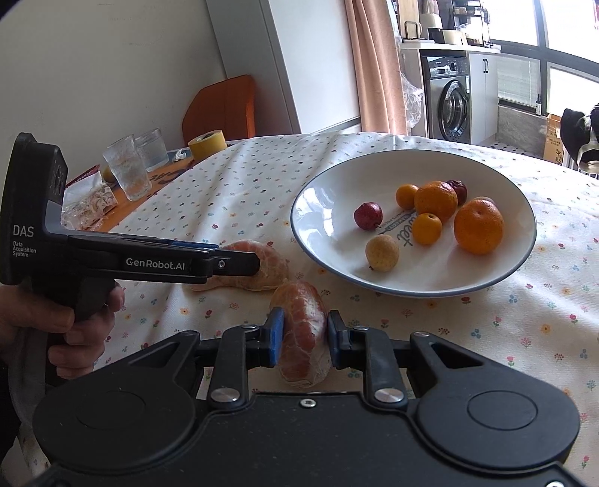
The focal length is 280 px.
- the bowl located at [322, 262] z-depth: 17.3 cm.
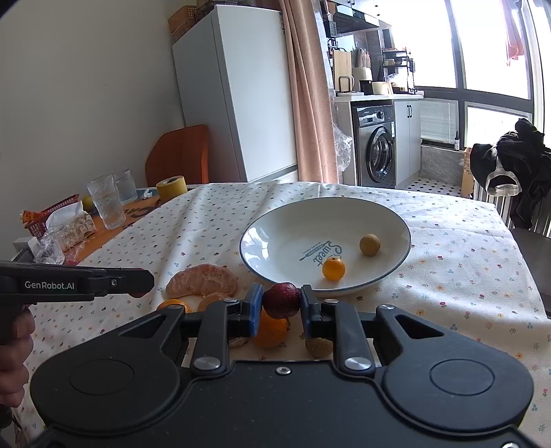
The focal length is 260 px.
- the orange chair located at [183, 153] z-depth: 121.3 cm.
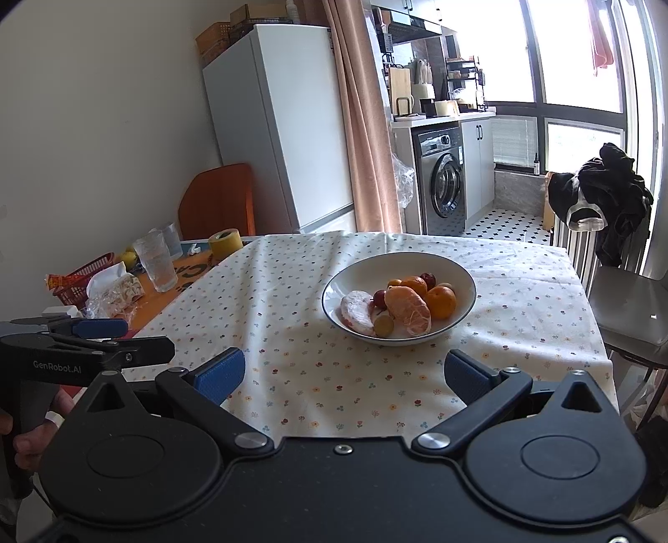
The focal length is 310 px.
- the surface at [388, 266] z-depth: 49.0 cm.
